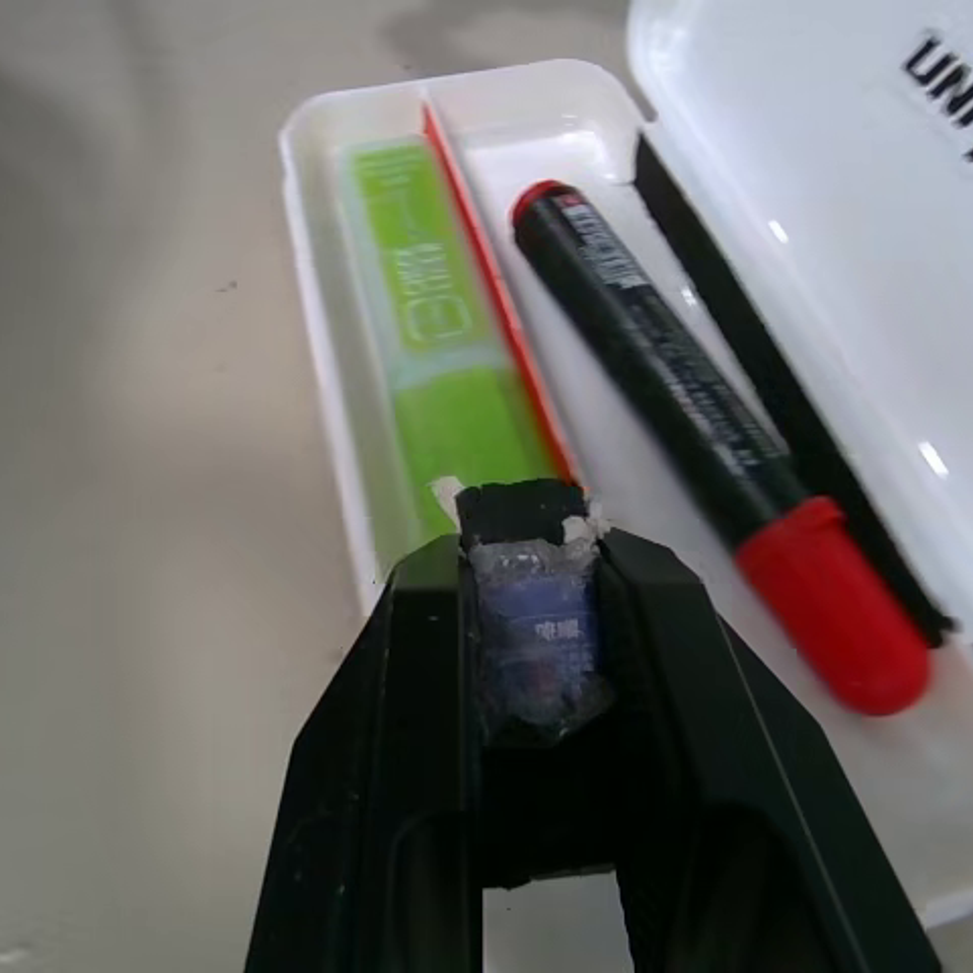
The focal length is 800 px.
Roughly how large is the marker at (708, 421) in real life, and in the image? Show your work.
Actual size ~ 12.0 cm
Endpoints: (544, 183), (904, 706)
Size in pixels = sqrt((904 - 544)**2 + (706 - 183)**2) = 635 px
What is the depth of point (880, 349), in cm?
13.7
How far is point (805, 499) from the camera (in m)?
0.13
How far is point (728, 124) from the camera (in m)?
0.17
